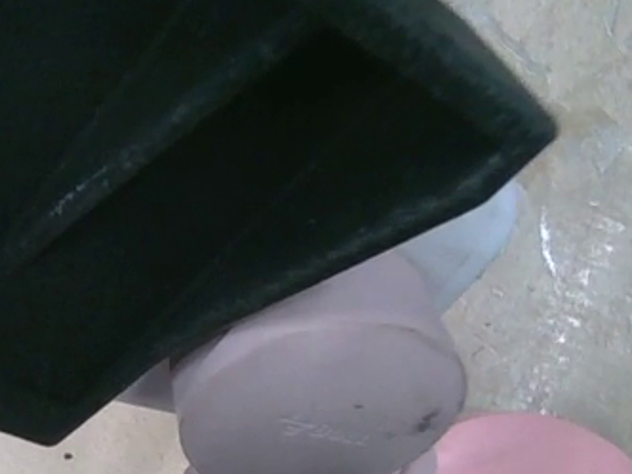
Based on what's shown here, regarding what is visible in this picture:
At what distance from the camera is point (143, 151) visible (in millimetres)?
75

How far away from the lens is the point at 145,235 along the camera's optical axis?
0.089m

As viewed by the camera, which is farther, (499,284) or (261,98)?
(499,284)

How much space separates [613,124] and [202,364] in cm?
23.9

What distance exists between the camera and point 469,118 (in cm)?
7.0

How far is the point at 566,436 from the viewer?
0.273 meters

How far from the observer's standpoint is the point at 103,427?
268 millimetres

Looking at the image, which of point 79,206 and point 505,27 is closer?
point 79,206

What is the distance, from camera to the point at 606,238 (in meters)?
0.298

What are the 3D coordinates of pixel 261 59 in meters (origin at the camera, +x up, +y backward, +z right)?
(0.014, -0.067, -0.005)

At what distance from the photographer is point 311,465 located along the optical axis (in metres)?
0.111

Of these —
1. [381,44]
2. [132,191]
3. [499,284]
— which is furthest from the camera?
[499,284]

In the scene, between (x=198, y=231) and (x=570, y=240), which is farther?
(x=570, y=240)

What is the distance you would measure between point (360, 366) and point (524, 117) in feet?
0.132

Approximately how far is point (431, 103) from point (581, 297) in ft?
0.769

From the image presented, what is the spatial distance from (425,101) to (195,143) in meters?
0.022

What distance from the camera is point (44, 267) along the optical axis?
0.089m

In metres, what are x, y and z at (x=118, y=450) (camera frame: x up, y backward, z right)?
(-0.073, -0.267, -0.067)

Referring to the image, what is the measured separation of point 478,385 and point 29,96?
0.232 m

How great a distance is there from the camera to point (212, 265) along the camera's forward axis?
0.091 metres

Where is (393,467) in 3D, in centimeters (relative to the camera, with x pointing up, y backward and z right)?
(-3.2, -11.4, 1.0)

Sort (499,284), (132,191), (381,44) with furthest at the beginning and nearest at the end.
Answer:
(499,284)
(132,191)
(381,44)
